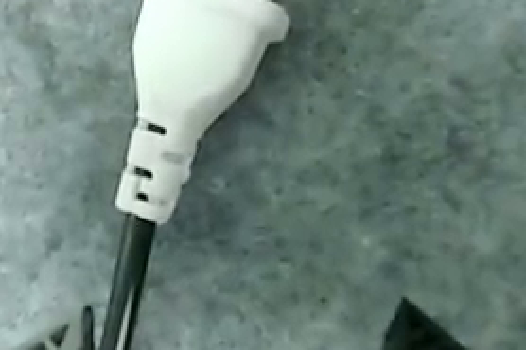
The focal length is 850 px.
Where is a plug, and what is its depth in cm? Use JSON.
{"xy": [203, 33], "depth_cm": 13.0}
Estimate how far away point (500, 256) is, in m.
0.135
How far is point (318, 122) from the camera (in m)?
0.140
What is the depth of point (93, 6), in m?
0.147
